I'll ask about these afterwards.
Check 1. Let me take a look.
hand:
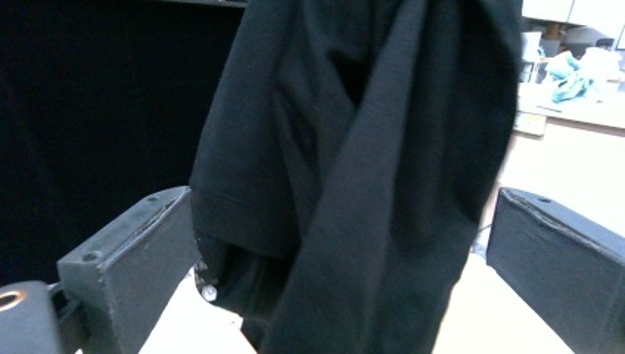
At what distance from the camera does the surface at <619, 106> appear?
125cm
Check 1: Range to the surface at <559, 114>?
131cm
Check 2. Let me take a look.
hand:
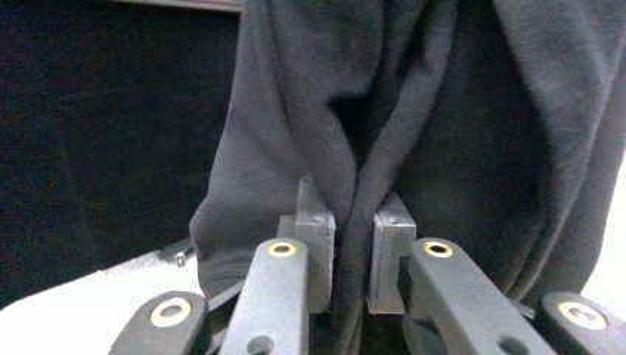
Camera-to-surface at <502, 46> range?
8cm
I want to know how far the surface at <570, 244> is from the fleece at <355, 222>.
7cm
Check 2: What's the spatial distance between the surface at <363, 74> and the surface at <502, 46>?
4cm
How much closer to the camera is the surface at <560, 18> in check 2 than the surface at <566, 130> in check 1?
125cm
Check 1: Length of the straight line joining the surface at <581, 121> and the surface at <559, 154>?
15cm
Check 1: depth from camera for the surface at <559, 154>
136cm
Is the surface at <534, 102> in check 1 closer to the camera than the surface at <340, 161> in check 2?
no
